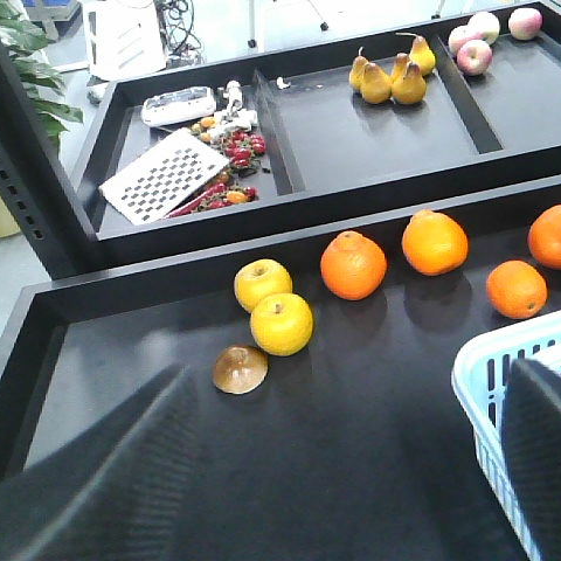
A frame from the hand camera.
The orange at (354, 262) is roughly 8.9 cm across.
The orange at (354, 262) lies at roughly 78.1 cm from the camera.
